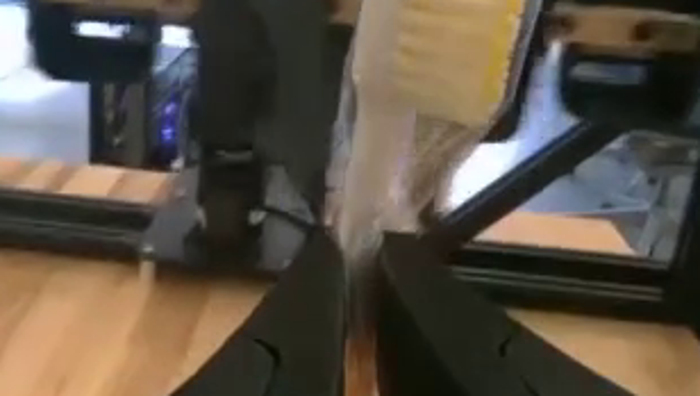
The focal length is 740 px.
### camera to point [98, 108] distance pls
About 235.8 cm.

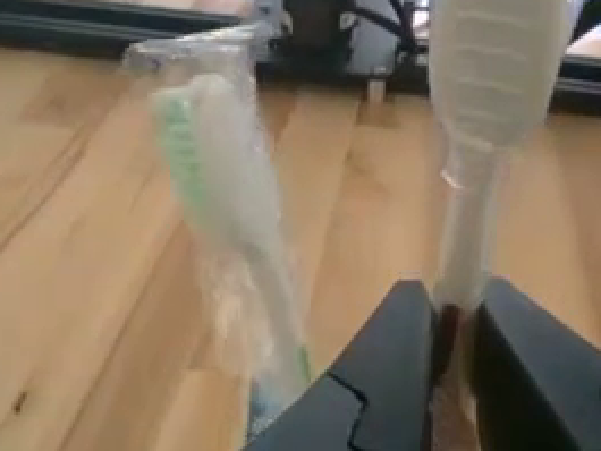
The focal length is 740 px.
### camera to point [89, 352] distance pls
About 33.2 cm.

